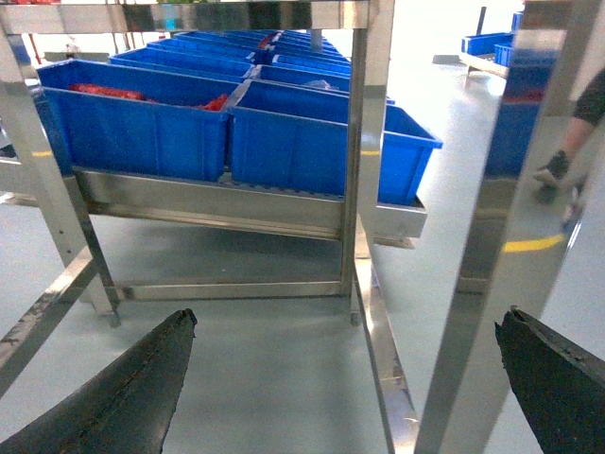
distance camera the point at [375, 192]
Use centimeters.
72.7
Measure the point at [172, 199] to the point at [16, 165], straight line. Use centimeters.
32.1
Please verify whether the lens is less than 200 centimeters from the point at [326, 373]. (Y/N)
Y
